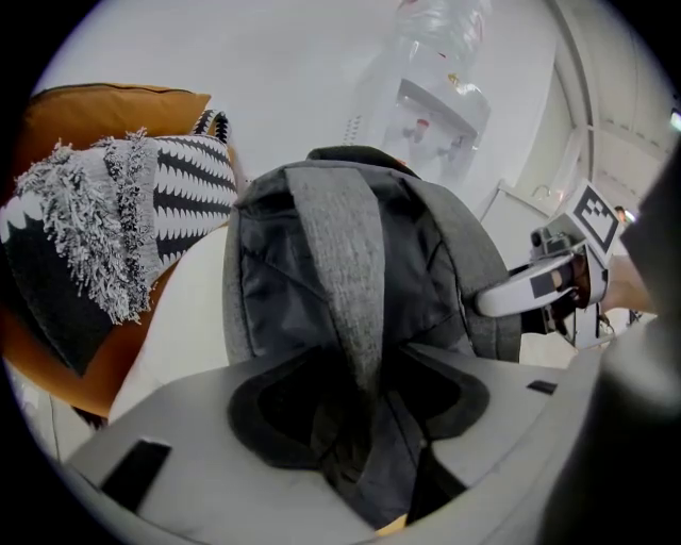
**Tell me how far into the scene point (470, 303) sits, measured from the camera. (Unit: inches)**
Roughly 5.2 inches

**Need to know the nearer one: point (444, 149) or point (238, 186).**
Point (444, 149)

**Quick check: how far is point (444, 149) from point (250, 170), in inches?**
Roughly 23.2 inches

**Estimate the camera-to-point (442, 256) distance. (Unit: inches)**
Roughly 8.2 inches

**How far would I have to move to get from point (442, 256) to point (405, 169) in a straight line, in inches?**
Roughly 5.0 inches

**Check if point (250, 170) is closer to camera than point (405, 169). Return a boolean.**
False

